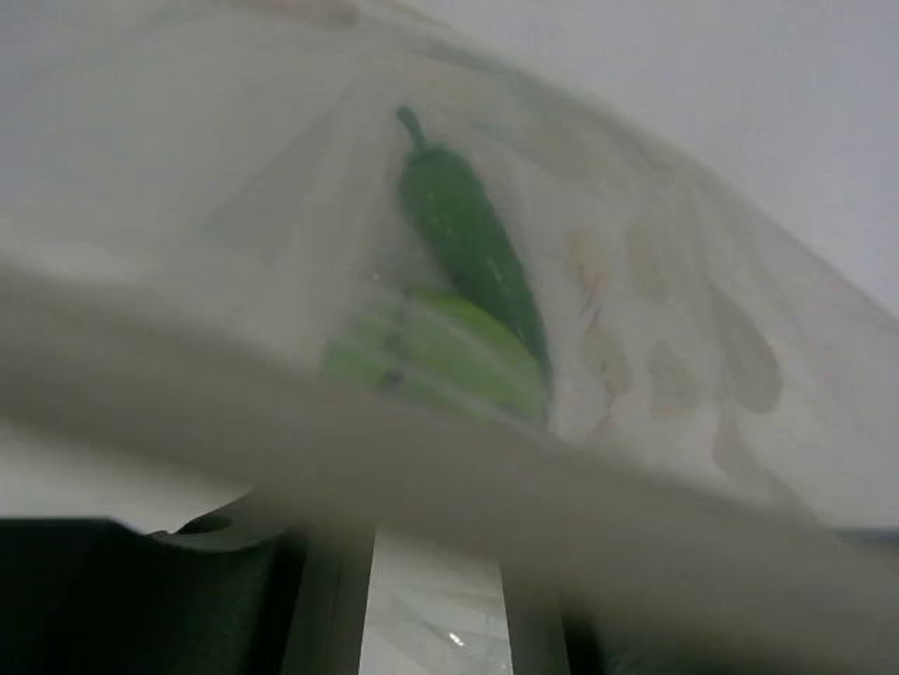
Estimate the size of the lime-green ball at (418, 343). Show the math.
Real size ≈ 9.8 cm
Edge pixels: (348, 327), (539, 372)
Apparent size = √((539 − 348)² + (372 − 327)²) = 196 px
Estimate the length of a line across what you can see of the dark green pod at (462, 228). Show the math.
Real size ≈ 12.3 cm
Edge pixels: (412, 150), (548, 360)
Apparent size = √((548 − 412)² + (360 − 150)²) = 250 px
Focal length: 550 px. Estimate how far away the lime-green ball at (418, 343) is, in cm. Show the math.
Distance from the camera = focal length × real size ÷ apparent size = 550 × 9.8 ÷ 196 = 27.5 cm
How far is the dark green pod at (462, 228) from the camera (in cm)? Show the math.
Distance from the camera = focal length × real size ÷ apparent size = 550 × 12.3 ÷ 250 = 27.1 cm
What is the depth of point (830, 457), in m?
0.324
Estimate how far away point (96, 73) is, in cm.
21.0
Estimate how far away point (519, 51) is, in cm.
23.9
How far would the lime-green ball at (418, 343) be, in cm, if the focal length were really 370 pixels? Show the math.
Distance from the camera = focal length × real size ÷ apparent size = 370 × 9.8 ÷ 196 = 18.5 cm
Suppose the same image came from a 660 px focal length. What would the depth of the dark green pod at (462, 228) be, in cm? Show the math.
Distance from the camera = focal length × real size ÷ apparent size = 660 × 12.3 ÷ 250 = 32.5 cm
